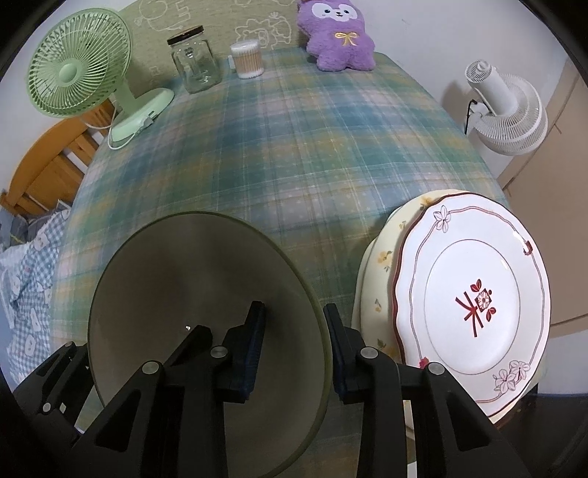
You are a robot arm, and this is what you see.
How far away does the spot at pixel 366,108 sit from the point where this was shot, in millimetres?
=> The camera is separated from the spot at pixel 366,108 by 269 mm.
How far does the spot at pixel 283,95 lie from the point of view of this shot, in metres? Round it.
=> The distance from the camera to the spot at pixel 283,95 is 0.30 m.
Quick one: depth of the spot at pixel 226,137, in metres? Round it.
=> The range from the camera to the spot at pixel 226,137 is 0.27 m.
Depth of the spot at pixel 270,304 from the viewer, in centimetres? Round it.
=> From the viewpoint of this photo, the spot at pixel 270,304 is 11 cm away.
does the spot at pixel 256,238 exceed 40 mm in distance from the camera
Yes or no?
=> Yes
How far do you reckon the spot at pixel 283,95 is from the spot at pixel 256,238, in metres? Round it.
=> As the crow flies, the spot at pixel 283,95 to the spot at pixel 256,238 is 0.32 m.
